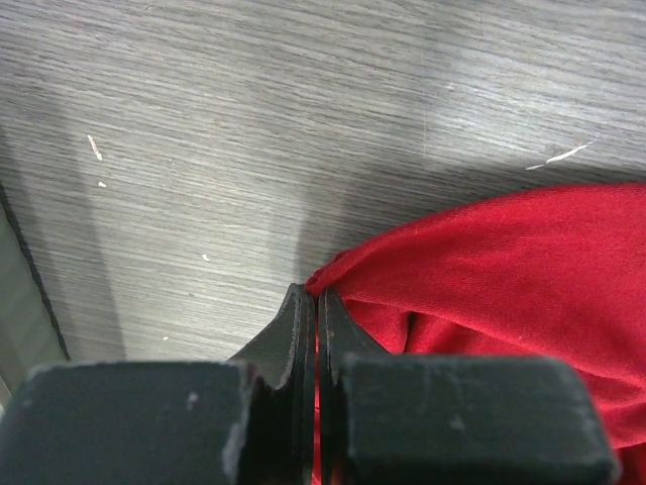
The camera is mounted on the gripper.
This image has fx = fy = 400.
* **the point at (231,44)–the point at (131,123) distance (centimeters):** 5.3
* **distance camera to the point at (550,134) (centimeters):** 14.7
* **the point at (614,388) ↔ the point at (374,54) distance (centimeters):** 18.7
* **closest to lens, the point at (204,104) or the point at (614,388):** point at (204,104)
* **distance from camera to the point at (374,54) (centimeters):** 13.6
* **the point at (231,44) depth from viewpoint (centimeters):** 13.8
